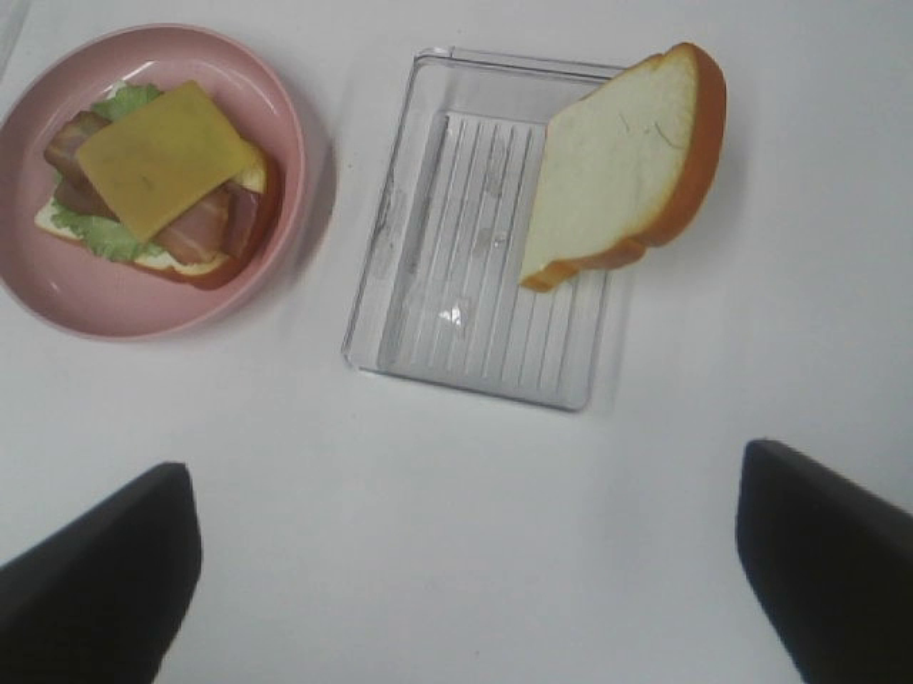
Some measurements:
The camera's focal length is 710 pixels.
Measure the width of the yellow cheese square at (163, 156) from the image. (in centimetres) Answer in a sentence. In reality, the yellow cheese square at (163, 156) is 8.6 cm wide.
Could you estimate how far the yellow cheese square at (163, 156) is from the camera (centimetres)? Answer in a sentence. From the lens, the yellow cheese square at (163, 156) is about 43.1 cm away.
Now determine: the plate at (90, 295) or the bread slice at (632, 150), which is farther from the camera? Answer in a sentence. Comparing the plate at (90, 295) with the bread slice at (632, 150), the object at greater depth is the plate.
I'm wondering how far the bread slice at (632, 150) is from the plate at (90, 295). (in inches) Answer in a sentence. The distance separating the plate at (90, 295) and the bread slice at (632, 150) is roughly 13.1 in.
